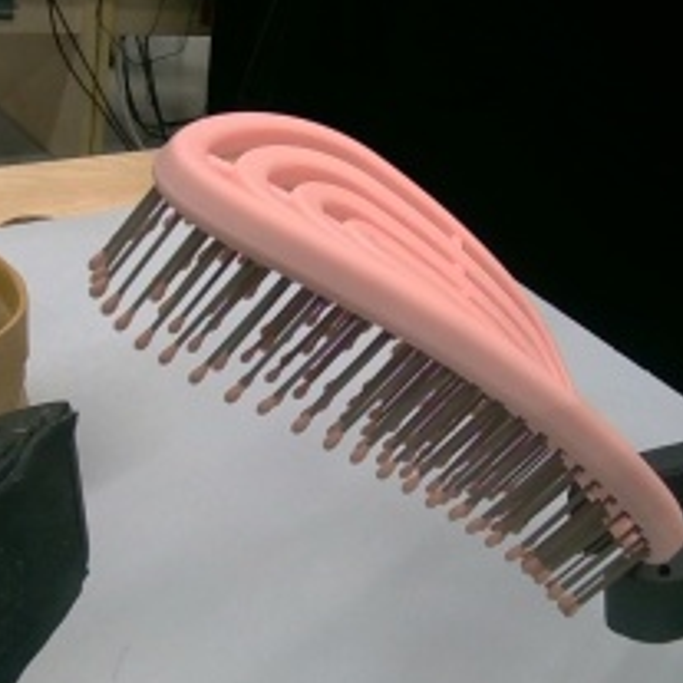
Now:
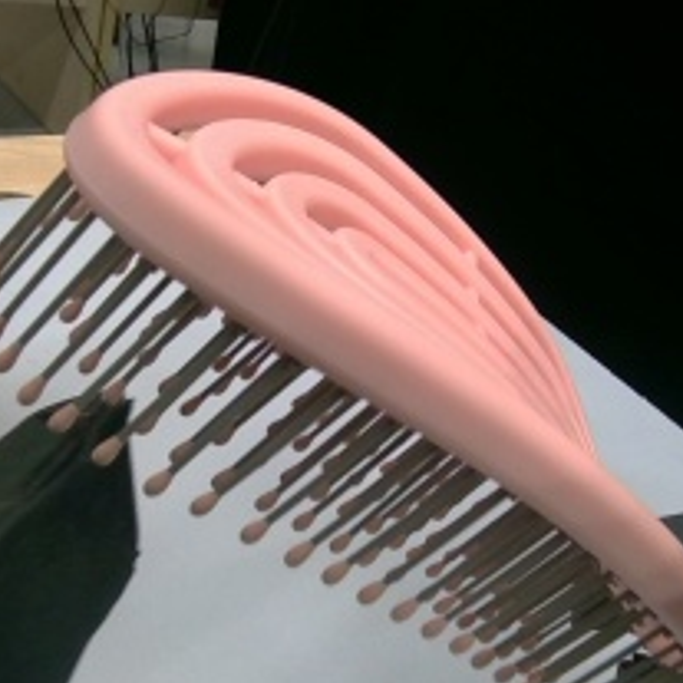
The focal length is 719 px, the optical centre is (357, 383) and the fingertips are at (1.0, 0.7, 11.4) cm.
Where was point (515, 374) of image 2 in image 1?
[500, 330]
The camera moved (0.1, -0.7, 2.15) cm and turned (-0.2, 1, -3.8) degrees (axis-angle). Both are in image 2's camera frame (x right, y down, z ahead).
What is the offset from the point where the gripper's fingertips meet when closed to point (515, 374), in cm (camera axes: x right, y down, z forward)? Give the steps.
Match in image 1: (500, 330)
Lens distortion: small
Corrected for the turn = (500, 330) rotated by (0.2, -1, 3.8) degrees = (490, 337)
Shift in y = 337 - 374 = -37 px
Pixels from centre = 337 - 383 = -46 px
Depth = (focal length × move down - pixels from centre × move ahead) / shift = (719 × (-0.7) - (-46) × 2.15) / (-37) = (-503.3 - (-98.9)) / (-37) = -404.4 / (-37) = 10.9 cm
Right of the camera = (x - centre x) × depth / focal length = (515 - 357) × 10.9 / 719 = 2.4 cm
Down from the camera = (y - centre y) × depth / focal length = (374 - 383) × 10.9 / 719 = -0.1 cm
From the fingertips = (right, down, depth) - fingertips = (2.4, -0.1, 10.9) - (1.0, 0.7, 11.4) = (1.4, -0.8, -0.5) cm
Between the fingers? yes
